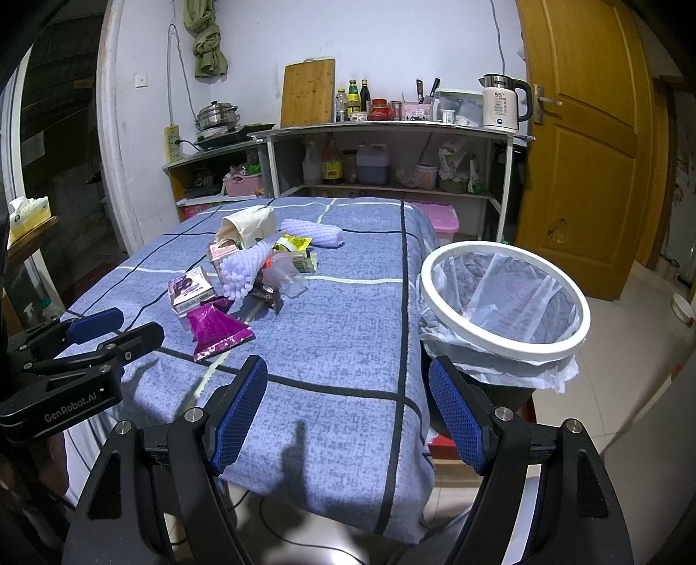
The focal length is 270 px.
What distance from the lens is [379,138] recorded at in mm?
1238

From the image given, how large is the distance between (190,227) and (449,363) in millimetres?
657

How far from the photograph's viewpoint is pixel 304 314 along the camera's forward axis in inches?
10.59

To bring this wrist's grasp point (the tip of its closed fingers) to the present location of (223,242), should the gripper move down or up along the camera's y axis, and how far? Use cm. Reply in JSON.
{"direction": "up", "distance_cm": 10.1}

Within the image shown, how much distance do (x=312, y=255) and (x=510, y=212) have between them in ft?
3.770

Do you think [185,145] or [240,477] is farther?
[185,145]

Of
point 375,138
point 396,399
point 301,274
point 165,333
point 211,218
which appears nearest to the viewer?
point 396,399

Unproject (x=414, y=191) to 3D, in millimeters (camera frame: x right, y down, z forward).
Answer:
(330, -485, 1199)

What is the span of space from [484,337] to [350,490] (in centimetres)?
17.8

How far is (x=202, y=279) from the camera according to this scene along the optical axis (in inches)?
11.03

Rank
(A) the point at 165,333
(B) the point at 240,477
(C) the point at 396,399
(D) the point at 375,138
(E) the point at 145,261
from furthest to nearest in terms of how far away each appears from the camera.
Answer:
(D) the point at 375,138 > (E) the point at 145,261 > (A) the point at 165,333 > (C) the point at 396,399 > (B) the point at 240,477

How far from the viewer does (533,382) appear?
0.218 meters

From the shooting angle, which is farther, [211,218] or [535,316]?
[211,218]

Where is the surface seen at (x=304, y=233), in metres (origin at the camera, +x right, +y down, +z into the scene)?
(-0.064, -0.090, 0.400)

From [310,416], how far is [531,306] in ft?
1.231

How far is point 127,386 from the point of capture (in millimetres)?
185

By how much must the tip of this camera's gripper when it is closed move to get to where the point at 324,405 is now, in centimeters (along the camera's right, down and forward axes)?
(-1.7, 4.7, 5.5)

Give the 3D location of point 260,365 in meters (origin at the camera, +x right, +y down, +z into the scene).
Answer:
(-0.037, 0.032, 0.108)

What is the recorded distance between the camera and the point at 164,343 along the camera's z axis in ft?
0.769

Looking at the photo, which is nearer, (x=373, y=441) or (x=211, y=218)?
(x=373, y=441)

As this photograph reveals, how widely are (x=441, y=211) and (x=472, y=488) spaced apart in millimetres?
1060

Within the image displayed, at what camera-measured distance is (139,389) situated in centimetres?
18.3

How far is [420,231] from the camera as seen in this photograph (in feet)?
1.606

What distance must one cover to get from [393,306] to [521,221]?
1.085 m

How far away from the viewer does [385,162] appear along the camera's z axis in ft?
3.941

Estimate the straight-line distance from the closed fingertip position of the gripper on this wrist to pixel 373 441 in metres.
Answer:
0.071

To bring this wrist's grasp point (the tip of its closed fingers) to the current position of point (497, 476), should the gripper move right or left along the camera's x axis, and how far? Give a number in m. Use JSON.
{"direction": "right", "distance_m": 0.037}
